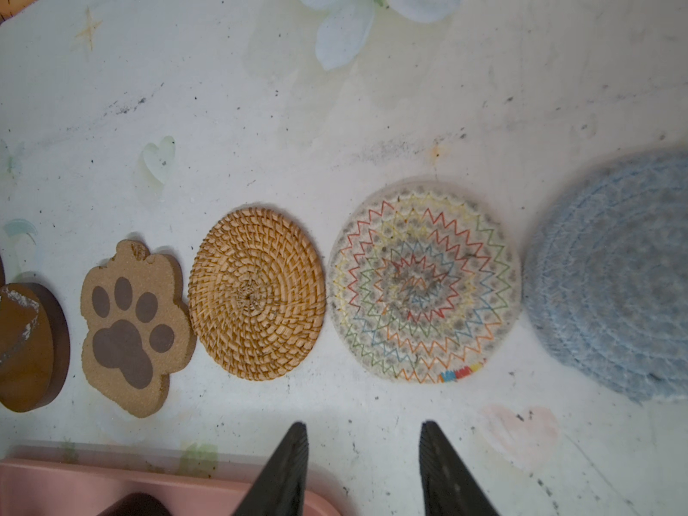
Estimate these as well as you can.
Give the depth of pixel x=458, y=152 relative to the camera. about 15.6 cm
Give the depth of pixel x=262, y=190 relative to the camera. about 20.2 cm
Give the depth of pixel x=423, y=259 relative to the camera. about 15.5 cm
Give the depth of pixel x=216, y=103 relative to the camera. about 21.9 cm
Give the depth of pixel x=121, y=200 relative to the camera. about 25.2 cm
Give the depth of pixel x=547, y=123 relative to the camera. about 14.1 cm
